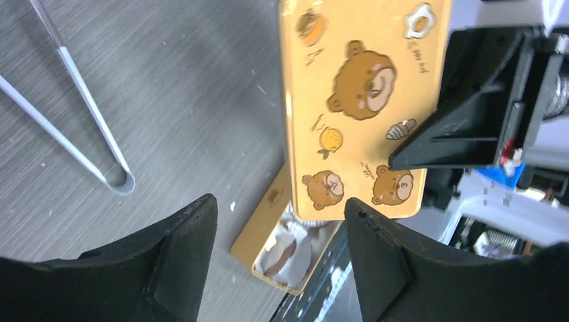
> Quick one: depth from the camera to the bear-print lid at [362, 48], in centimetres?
19.9 centimetres
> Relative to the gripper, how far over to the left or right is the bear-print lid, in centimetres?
Right by 5.7 centimetres
